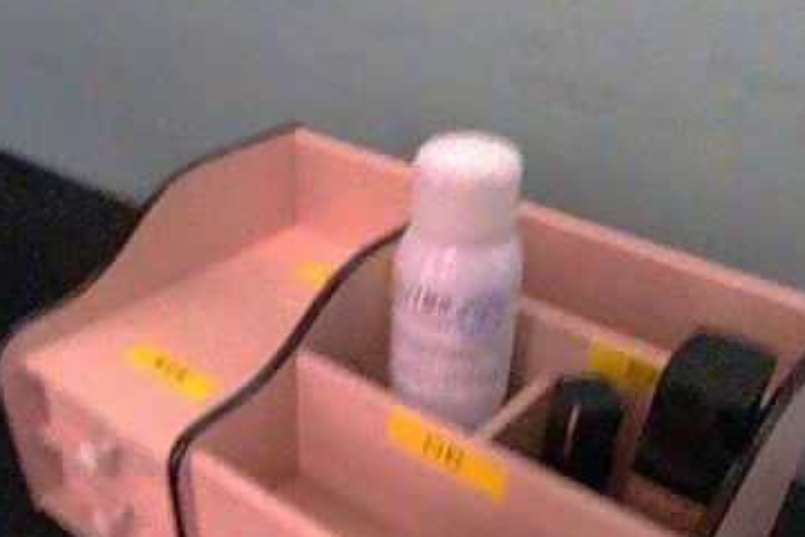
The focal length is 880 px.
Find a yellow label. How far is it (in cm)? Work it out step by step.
Location: (425, 441)
Opposite edges: (390, 422), (507, 488)
Apparent size = √((507 - 390)² + (488 - 422)²) = 134 px
Actual size ≈ 4.9 cm
Distance = focal length × actual size / apparent size = 880 × 4.9 / 134 = 32.2 cm
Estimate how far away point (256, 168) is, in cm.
44.3
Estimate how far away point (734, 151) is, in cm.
40.0
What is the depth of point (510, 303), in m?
0.30
